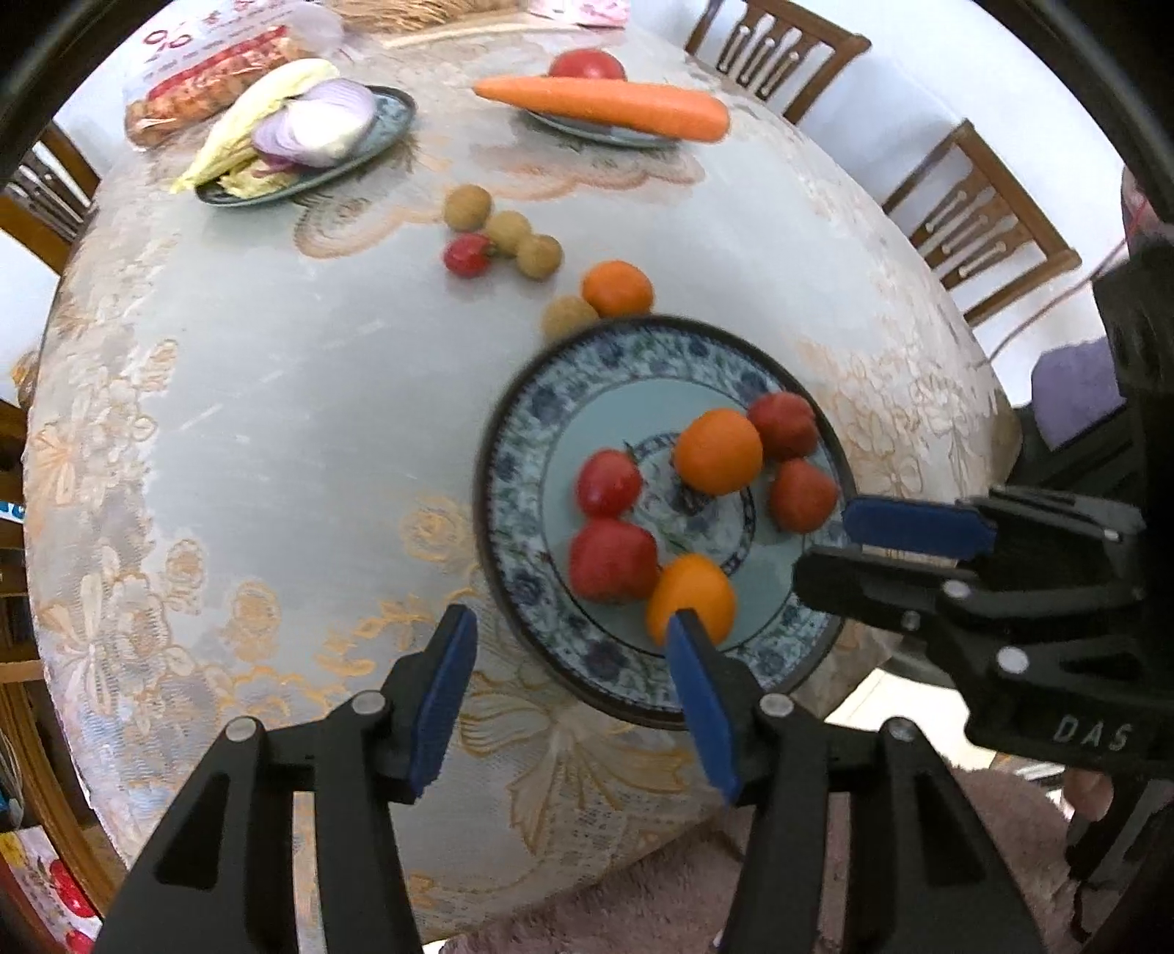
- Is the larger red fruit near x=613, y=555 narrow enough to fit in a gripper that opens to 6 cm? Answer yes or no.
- yes
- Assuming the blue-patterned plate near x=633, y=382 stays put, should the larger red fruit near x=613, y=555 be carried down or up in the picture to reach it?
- up
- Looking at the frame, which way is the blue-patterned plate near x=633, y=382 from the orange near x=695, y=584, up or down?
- up
